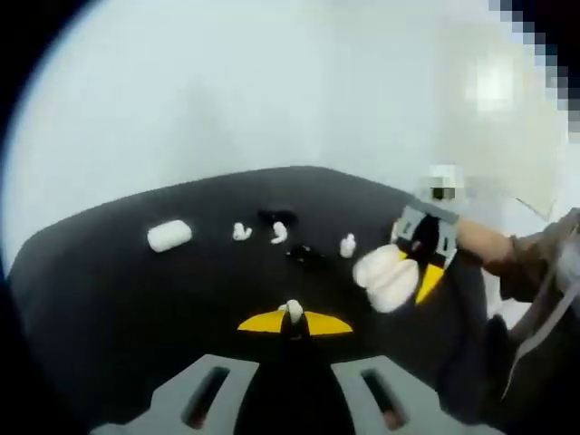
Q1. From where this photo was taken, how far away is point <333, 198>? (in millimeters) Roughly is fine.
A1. 431 millimetres

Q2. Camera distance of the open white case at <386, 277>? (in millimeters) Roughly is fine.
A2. 151 millimetres

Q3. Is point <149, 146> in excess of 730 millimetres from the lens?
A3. no

